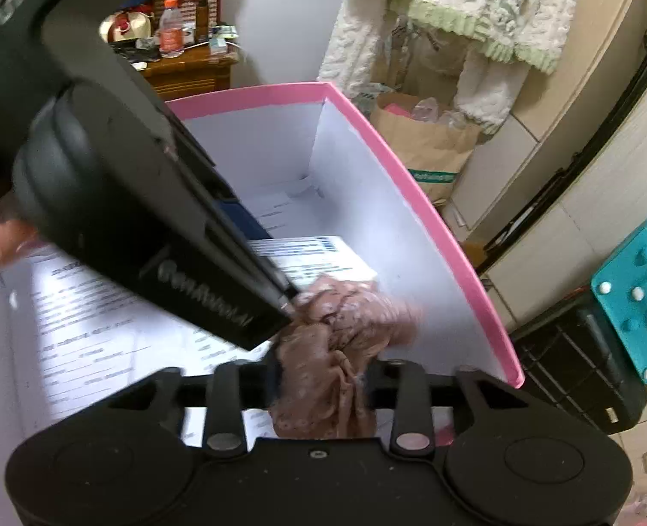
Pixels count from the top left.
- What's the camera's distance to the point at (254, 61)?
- 1.028 m
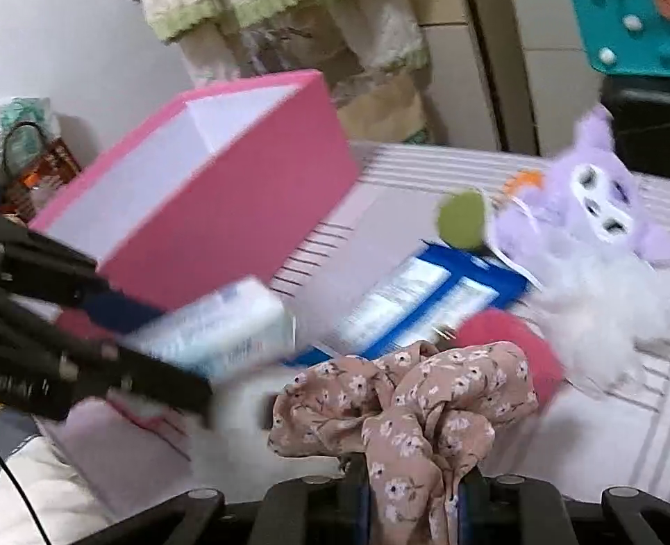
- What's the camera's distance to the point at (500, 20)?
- 1.128 m
